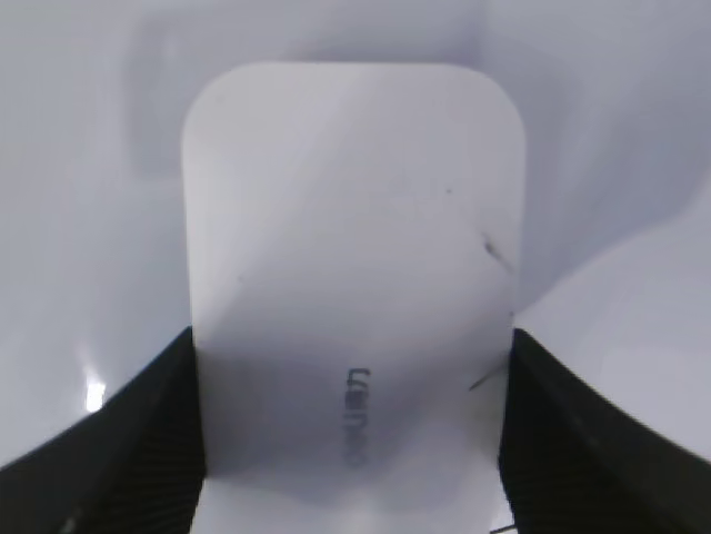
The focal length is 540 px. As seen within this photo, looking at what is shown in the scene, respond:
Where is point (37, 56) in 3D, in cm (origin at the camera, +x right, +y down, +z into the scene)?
(-6.6, -3.9, 11.4)

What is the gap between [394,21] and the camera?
0.117m

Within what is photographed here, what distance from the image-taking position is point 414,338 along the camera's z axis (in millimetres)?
102

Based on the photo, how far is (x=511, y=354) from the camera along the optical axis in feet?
0.339

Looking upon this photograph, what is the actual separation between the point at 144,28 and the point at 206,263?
53 mm

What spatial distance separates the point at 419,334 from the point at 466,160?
0.033 metres

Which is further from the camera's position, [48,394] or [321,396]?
[48,394]

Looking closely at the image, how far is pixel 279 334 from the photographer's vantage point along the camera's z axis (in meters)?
0.102

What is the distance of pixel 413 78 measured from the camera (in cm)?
9.1

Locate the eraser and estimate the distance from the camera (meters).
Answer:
(351, 257), 0.098 meters

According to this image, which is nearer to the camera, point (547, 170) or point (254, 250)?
point (254, 250)

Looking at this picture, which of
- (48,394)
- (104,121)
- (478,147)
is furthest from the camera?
(48,394)

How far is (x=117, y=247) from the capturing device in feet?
0.421

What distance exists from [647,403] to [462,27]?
0.115m

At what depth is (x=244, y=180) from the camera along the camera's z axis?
9.5 centimetres

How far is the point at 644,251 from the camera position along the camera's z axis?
0.140 m

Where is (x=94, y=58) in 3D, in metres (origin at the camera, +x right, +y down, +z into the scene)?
(-0.055, -0.039, 0.115)

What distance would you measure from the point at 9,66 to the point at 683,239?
161 millimetres
